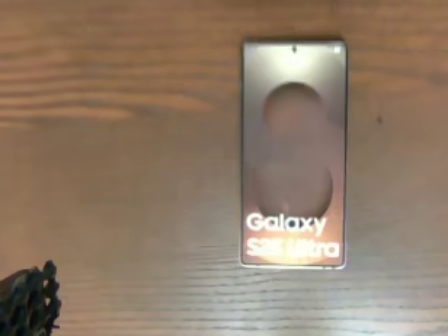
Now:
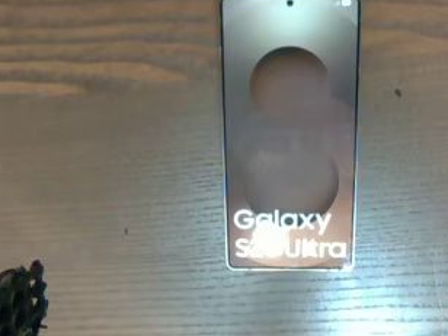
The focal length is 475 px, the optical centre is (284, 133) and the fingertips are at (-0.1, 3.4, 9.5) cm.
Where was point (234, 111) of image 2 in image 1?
[250, 132]
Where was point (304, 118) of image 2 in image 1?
[305, 138]
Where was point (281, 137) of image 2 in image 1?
[286, 153]
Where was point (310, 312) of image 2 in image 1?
[309, 309]
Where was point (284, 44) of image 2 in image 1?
[289, 80]
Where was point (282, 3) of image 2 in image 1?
[289, 50]
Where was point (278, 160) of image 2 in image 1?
[284, 172]
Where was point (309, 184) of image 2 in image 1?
[308, 192]
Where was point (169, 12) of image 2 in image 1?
[203, 56]
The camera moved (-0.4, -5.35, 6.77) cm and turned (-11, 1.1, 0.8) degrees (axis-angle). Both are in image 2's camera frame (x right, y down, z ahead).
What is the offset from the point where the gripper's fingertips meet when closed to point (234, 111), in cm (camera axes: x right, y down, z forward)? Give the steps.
Match in image 1: (250, 132)
Lens distortion: small
Corrected for the turn = (250, 132) rotated by (11, -1.1, -0.8) degrees = (239, 40)
Parallax in y = 40 - 111 = -71 px
Pixels from centre = 40 - 133 = -93 px
Depth = (focal length × move down - pixels from centre × move ahead) / parallax = (475 × (-5.35) - (-93) × 6.77) / (-71) = (-2541.25 - (-629.61)) / (-71) = -1911.64 / (-71) = 26.9 cm
Right of the camera = (x - centre x) × depth / focal length = (234 - 284) × 26.9 / 475 = -2.8 cm
Down from the camera = (y - centre y) × depth / focal length = (111 - 133) × 26.9 / 475 = -1.2 cm
From the fingertips = (right, down, depth) - fingertips = (-2.8, -1.2, 26.9) - (-0.1, 3.4, 9.5) = (-2.7, -4.6, 17.4) cm
Between the fingers? no
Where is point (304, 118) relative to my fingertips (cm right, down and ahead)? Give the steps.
Match in image 1: (305, 138)
Lens distortion: small
Corrected for the turn = (305, 138) rotated by (11, -1.1, -0.8) degrees = (296, 46)
Parallax in y = 46 - 118 = -72 px
Pixels from centre = 46 - 133 = -87 px
Depth = (focal length × move down - pixels from centre × move ahead) / parallax = (475 × (-5.35) - (-87) × 6.77) / (-72) = (-2541.25 - (-588.99)) / (-72) = -1952.26 / (-72) = 27.1 cm
Right of the camera = (x - centre x) × depth / focal length = (304 - 284) × 27.1 / 475 = 1.1 cm
Down from the camera = (y - centre y) × depth / focal length = (118 - 133) × 27.1 / 475 = -0.9 cm
From the fingertips = (right, down, depth) - fingertips = (1.1, -0.9, 27.1) - (-0.1, 3.4, 9.5) = (1.2, -4.3, 17.6) cm
Between the fingers? no
